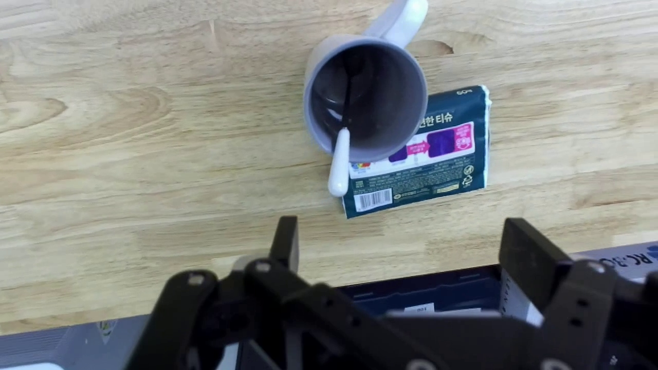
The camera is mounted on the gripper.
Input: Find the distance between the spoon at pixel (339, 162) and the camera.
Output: 248 mm
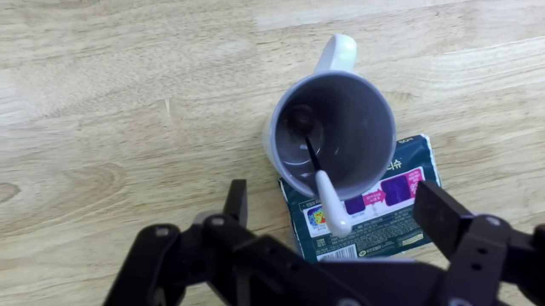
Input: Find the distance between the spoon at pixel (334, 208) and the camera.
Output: 178 mm
